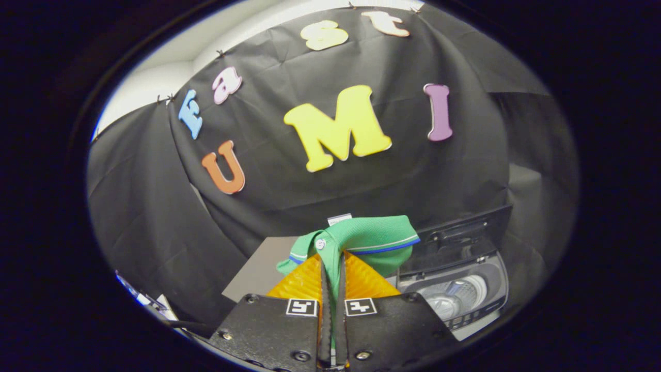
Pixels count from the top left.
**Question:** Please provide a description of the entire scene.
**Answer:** The view is a circular fisheye image in which a black gripper with yellow-orange fingers grasps a green garment with blue and white trim. Behind it hangs a black cloth bearing colourful letters that spell "Fast UMI". At the lower right stands a grey appliance with an open lid and a round drum, resembling a small washing machine.

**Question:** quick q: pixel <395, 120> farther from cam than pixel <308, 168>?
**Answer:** no

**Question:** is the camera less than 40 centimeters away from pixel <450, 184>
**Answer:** no

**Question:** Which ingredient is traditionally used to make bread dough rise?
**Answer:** Yeast

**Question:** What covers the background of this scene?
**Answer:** Black cloth

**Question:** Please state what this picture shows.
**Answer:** A gripper with yellow-orange fingers holds a piece of green fabric in front of a black cloth backdrop decorated with colourful letters.

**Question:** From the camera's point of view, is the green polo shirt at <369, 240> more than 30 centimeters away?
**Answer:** no

